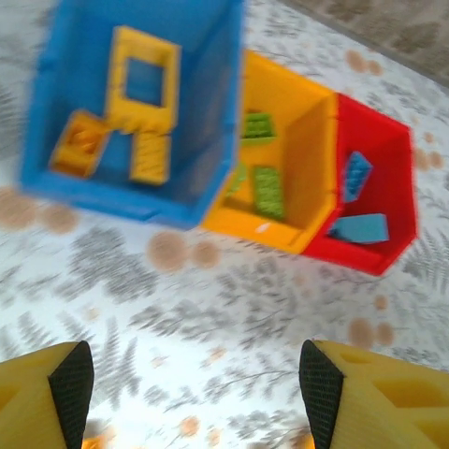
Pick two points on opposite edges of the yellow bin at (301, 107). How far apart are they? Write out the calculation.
Actual span ≈ 18.1 cm
Edges: (261, 243), (304, 78)
Span in the image = √((304 − 261)² + (243 − 78)²) = 171 px
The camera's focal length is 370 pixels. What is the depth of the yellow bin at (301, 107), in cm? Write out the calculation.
Depth = focal length × actual span / span in the image = 370 × 18.1 / 171 = 39.2 cm
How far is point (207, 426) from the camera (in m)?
0.338
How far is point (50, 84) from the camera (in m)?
0.242
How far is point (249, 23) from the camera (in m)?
0.484
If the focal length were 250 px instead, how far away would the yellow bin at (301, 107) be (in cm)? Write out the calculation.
Depth = focal length × actual span / span in the image = 250 × 18.1 / 171 = 26.5 cm
